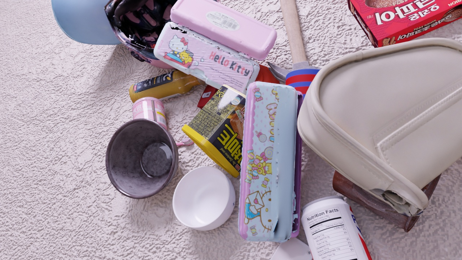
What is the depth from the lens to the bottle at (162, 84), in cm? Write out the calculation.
Edge pixels: (132, 101), (199, 79)
Actual span parallel to the image plane ≈ 15.5 cm
Span in the image = sqrt((199 - 132)^2 + (101 - 79)^2) = 71 px
Focal length ≈ 330 px
Distance = focal length * actual span / span in the image = 330 * 15.5 / 71 = 72.0 cm
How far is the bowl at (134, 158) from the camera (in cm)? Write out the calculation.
Edge pixels: (142, 118), (142, 198)
Actual span parallel to the image plane ≈ 15.2 cm
Span in the image = 198 - 118 = 80 px
Distance = focal length * actual span / span in the image = 330 * 15.2 / 80 = 62.7 cm
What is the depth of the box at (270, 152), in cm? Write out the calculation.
Edge pixels: (274, 84), (267, 241)
Actual span parallel to the image plane ≈ 22.5 cm
Span in the image = sqrt((274 - 267)^2 + (241 - 84)^2) = 157 px
Distance = focal length * actual span / span in the image = 330 * 22.5 / 157 = 47.3 cm
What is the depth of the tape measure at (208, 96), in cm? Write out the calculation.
Edge pixels: (214, 87), (197, 107)
Actual span parallel to the image plane ≈ 5.2 cm
Span in the image = sqrt((214 - 197)^2 + (107 - 87)^2) = 26 px
Distance = focal length * actual span / span in the image = 330 * 5.2 / 26 = 66.0 cm
